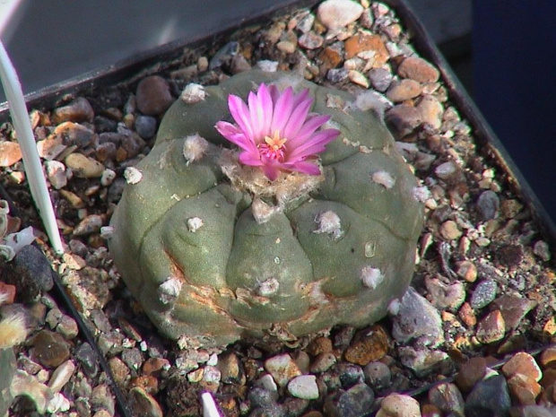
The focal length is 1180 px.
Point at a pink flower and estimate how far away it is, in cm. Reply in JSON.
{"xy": [277, 131], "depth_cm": 23.9}
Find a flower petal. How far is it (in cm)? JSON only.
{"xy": [298, 115], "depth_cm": 23.8}
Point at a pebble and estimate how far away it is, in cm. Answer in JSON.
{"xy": [417, 321], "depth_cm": 26.8}
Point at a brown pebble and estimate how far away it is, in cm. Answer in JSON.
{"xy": [513, 308], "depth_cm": 27.3}
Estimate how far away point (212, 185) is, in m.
0.24
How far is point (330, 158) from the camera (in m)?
0.24
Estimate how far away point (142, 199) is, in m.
0.24
